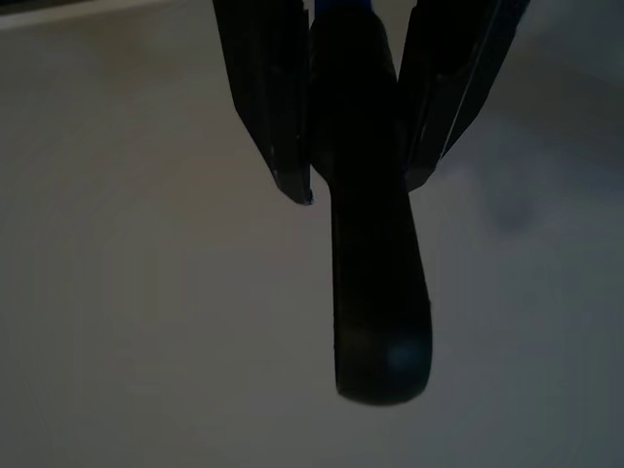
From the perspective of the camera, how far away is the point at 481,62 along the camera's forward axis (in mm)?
61

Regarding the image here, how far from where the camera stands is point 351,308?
5.9 cm

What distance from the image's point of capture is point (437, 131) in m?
0.071

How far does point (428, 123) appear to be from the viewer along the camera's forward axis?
70 mm

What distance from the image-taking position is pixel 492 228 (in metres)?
0.232

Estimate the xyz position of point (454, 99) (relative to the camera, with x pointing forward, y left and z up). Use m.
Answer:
(0.066, -0.024, 0.024)

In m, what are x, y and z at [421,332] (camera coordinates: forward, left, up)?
(0.058, -0.016, -0.014)

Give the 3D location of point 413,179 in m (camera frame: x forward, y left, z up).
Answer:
(0.083, -0.022, 0.013)

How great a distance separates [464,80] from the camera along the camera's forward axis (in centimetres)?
6.3

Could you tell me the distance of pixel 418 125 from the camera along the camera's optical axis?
72 millimetres

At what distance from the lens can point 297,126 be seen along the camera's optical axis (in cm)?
7.0

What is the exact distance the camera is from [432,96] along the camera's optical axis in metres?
0.066
